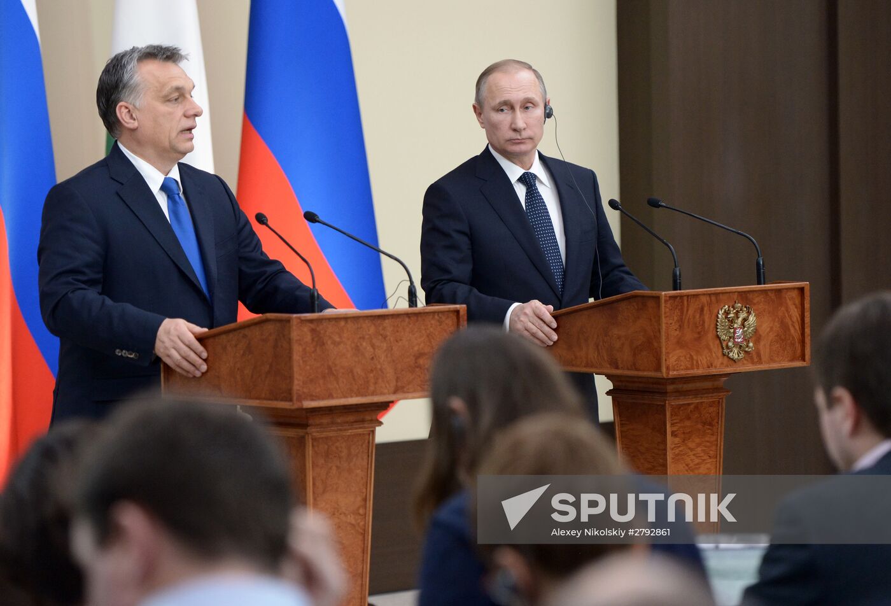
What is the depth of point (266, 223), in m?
6.426
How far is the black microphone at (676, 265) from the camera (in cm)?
722.7
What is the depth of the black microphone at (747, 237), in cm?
732.8
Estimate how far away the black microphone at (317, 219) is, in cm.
677.3
